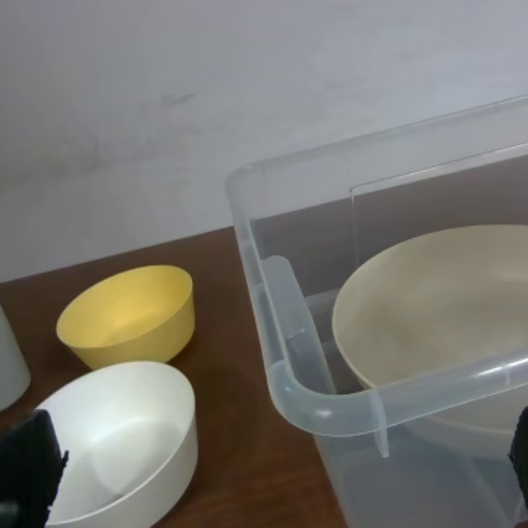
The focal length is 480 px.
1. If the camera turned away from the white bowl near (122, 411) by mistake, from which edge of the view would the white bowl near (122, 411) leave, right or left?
Left
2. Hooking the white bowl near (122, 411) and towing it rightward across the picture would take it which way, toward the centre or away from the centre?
Toward the centre
